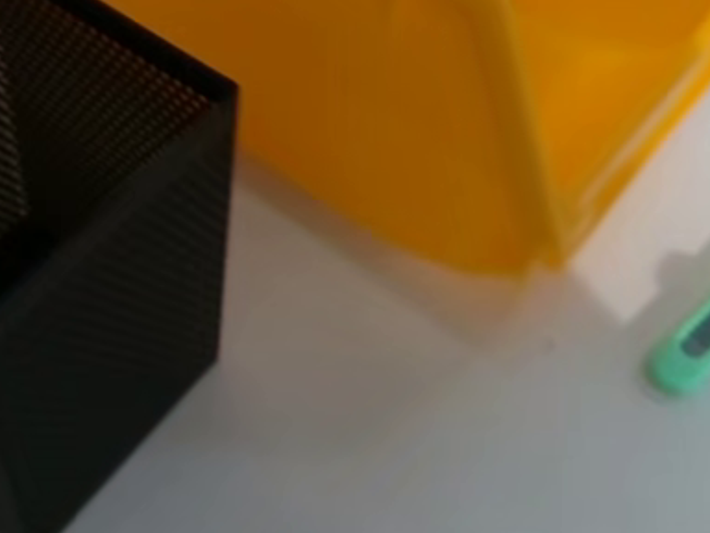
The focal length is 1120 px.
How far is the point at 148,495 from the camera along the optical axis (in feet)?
0.913

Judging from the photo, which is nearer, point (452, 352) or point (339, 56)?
point (339, 56)

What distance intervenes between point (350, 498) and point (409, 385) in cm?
3.7

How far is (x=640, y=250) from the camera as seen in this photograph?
0.342 meters

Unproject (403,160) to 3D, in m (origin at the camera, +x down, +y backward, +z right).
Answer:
(-0.027, -0.285, 0.012)

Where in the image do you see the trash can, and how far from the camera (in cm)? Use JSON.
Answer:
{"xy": [331, 63], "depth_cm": 27.7}

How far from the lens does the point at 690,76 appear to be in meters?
0.312

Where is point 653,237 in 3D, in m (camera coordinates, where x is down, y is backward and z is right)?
(-0.009, -0.346, 0.090)

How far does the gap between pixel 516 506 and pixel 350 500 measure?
42mm

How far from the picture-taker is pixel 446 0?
235 mm

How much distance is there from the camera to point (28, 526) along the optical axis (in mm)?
248

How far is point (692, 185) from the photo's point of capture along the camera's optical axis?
35.9cm

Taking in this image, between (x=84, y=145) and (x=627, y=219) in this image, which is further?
(x=627, y=219)

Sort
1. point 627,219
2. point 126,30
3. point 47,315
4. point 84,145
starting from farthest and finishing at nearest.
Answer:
point 627,219, point 84,145, point 126,30, point 47,315

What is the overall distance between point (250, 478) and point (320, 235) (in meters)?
0.079

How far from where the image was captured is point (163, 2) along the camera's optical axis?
309 mm

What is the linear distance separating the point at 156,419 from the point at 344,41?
0.346 ft

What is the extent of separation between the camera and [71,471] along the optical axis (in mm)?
253
